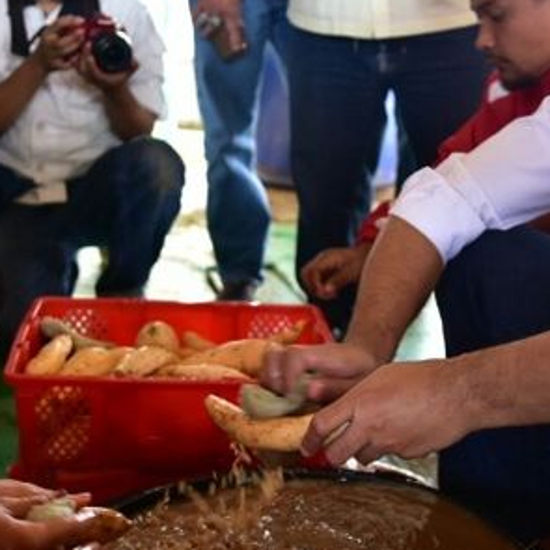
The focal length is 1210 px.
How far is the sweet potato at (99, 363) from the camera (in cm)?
215.8
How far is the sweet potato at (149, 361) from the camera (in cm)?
215.6
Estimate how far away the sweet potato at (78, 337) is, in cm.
229.3
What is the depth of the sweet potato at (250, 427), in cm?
171.7
